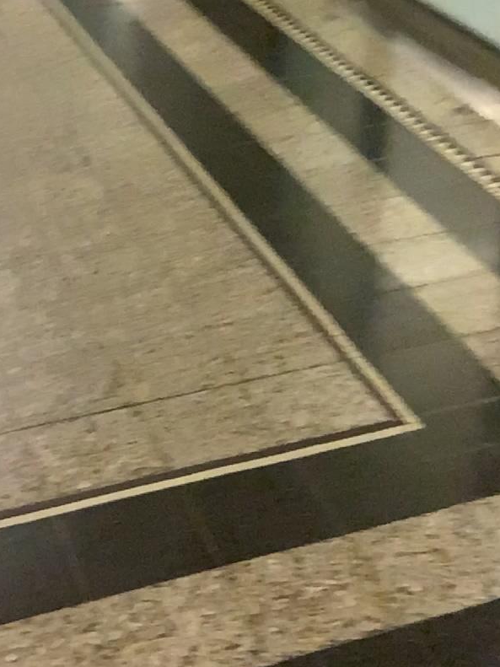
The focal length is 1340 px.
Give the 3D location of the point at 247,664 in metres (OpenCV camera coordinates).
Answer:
(0.00, 0.44, 1.83)

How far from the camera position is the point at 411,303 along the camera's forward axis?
263cm

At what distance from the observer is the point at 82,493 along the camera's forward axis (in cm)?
213

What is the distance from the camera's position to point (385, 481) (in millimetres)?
2181

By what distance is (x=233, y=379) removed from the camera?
7.91ft

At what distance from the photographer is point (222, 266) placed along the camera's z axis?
2.77 meters

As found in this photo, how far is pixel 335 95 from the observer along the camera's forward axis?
364 centimetres

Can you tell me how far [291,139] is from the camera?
3330mm

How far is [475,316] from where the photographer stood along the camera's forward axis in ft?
8.56

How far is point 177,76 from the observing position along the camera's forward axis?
3722mm
